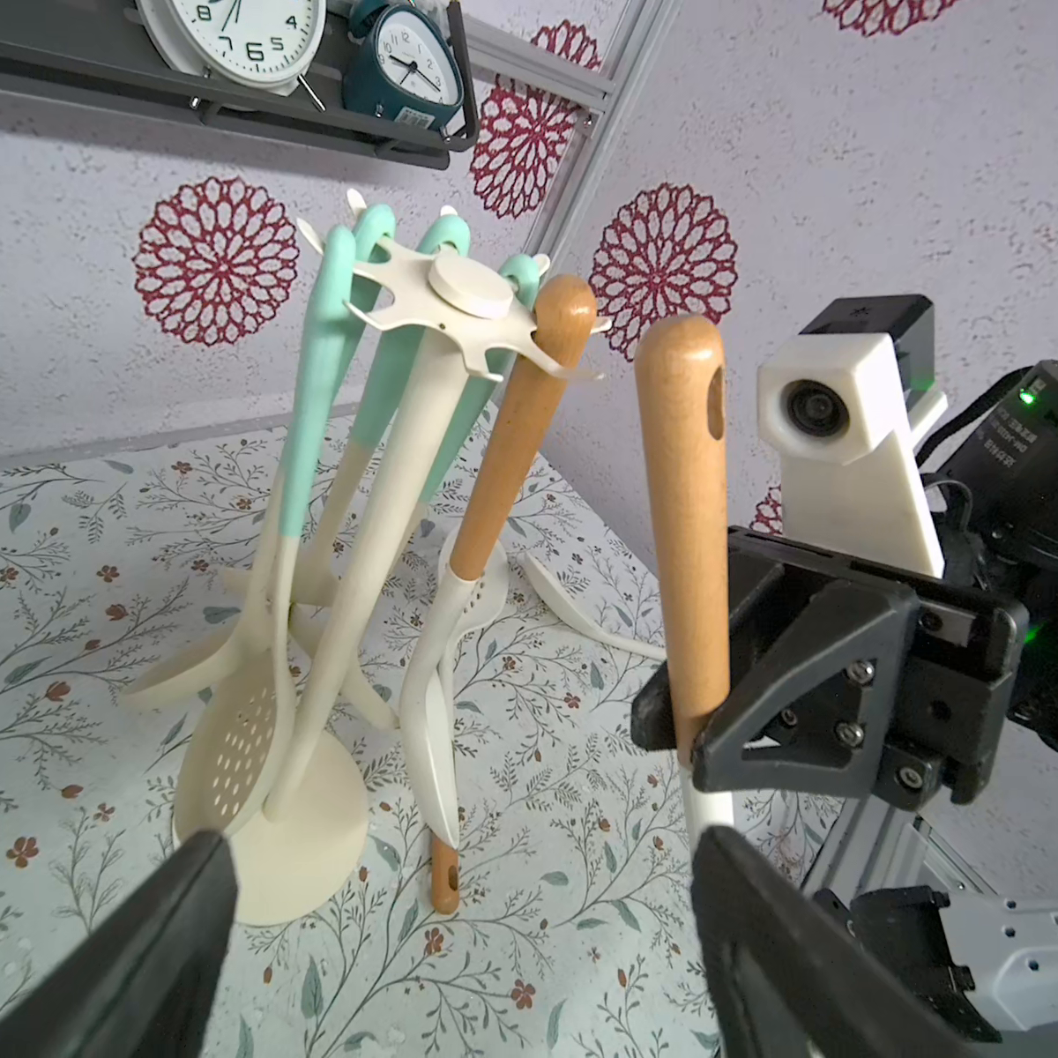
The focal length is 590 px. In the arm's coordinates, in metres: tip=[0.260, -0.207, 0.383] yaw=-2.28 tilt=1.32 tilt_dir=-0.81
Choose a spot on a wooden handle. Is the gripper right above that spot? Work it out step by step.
Wooden handle: at (682, 514)
Where the gripper would land: below the picture
Offset right in the picture ~ 0.044 m
Offset up in the picture ~ 0.070 m
Picture right, in the arm's axes = (cos(yaw), sin(yaw)) = (cos(-2.28), sin(-2.28)) = (-0.651, -0.759)
Picture up, in the arm's axes = (-sin(yaw), cos(yaw)) = (0.759, -0.651)
Move = offset right * picture right + offset up * picture up = 0.044 * (-0.651, -0.759) + 0.070 * (0.759, -0.651) = (0.024, -0.079) m
Goal = tip + move = (0.260, -0.207) + (0.024, -0.079) = (0.284, -0.286) m
Distance to move = sqrt(0.024**2 + (-0.079)**2) = 0.083 m
Lined up (within 0.02 m)? 0.083 >= 0.02, so no
